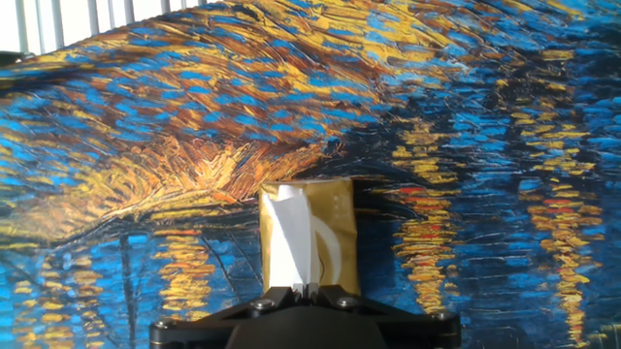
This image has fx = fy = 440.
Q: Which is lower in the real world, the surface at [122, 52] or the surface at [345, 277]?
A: It's the surface at [122, 52].
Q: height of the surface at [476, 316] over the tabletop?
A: It's 0.0 inches up.
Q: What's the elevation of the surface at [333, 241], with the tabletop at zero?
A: Its height is 2.3 inches.
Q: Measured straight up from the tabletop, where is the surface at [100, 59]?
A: It's 0.8 inches up.
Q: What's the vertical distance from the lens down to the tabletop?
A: The camera is at 18.1 inches.
